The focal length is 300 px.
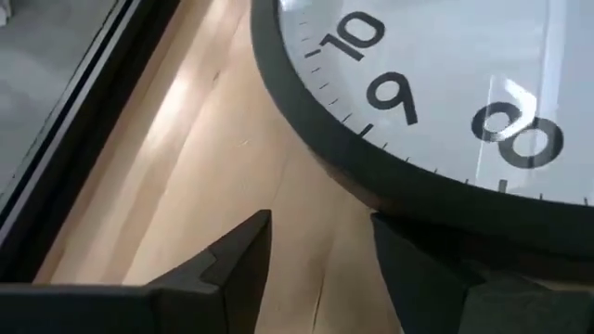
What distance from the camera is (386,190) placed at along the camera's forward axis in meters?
0.084

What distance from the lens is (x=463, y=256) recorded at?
7.0cm

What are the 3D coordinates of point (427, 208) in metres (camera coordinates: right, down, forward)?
(0.034, 0.010, 0.079)

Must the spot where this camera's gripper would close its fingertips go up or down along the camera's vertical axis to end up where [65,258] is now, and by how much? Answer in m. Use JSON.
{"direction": "down", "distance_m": 0.024}

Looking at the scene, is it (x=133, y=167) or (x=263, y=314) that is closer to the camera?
(x=263, y=314)

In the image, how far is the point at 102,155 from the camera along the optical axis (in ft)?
0.543

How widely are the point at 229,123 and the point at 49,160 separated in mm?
104

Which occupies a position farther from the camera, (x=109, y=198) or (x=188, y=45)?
(x=188, y=45)

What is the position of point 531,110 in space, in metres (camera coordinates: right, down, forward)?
(0.084, -0.021, 0.107)

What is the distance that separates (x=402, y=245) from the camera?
0.084 m

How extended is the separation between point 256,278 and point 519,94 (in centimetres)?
11.3

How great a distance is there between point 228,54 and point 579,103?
0.514ft

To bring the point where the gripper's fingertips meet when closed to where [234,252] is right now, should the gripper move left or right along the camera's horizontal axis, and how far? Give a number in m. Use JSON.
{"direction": "left", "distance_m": 0.025}

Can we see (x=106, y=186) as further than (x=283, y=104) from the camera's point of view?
Yes

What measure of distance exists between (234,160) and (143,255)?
58mm

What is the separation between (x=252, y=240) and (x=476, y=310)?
0.051 m

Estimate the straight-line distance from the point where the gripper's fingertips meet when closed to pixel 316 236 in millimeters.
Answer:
8

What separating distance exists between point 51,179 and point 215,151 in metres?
0.098

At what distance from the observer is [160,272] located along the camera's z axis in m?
0.127

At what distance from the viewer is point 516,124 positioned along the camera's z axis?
4.18 inches

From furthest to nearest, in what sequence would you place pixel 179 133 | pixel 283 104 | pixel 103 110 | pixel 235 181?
pixel 103 110
pixel 179 133
pixel 235 181
pixel 283 104

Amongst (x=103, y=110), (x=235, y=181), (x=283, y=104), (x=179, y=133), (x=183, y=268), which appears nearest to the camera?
(x=183, y=268)

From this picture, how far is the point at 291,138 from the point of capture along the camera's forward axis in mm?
135

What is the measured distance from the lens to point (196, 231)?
13.0cm

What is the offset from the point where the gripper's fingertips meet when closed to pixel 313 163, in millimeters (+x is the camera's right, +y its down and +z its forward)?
(-4, -22, 17)

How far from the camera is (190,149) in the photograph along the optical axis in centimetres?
14.8

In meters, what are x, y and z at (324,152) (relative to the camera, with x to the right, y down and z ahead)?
(0.008, -0.005, 0.095)
